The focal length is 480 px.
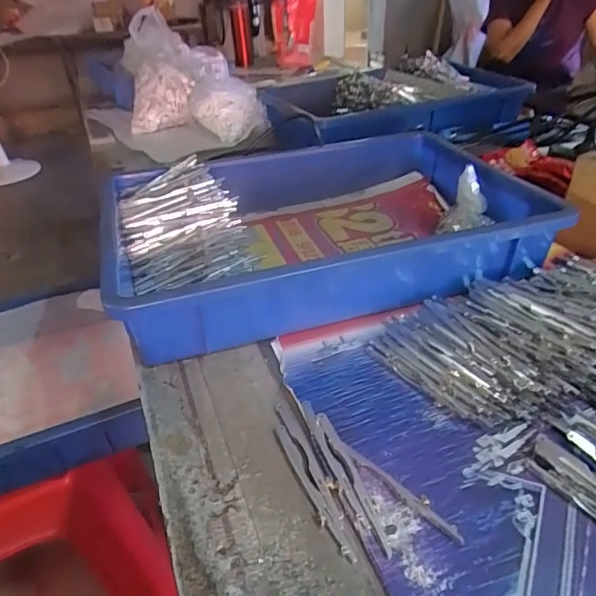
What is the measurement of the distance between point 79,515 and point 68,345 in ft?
0.85

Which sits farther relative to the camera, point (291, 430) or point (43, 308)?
point (43, 308)

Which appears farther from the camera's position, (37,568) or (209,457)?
(37,568)

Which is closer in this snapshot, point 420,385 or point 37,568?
point 420,385

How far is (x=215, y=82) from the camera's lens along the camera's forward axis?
2.955 feet

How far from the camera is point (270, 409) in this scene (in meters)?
0.36

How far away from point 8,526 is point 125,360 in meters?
0.22

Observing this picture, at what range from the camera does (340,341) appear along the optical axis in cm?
41.8

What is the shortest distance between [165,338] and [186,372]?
0.116ft

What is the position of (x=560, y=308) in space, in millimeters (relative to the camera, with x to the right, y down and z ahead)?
(216, 9, 391)

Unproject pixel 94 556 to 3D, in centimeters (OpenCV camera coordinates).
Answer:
(-23.9, 30.4, 55.8)

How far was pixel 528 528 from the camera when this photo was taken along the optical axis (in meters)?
0.28

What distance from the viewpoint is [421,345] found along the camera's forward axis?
384 millimetres

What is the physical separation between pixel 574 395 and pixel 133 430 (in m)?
0.41

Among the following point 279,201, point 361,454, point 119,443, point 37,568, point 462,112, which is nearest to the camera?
point 361,454

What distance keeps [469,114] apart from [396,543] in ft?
2.41

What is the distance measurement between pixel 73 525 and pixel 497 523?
46.4 centimetres

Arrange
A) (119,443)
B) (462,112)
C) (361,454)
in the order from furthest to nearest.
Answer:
(462,112)
(119,443)
(361,454)

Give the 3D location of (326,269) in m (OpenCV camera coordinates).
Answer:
(0.023, -0.023, 0.380)

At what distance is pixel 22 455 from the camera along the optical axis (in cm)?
46.4

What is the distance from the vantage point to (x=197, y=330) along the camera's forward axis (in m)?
0.38

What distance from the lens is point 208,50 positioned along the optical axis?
1039 millimetres

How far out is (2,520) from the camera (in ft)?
1.65
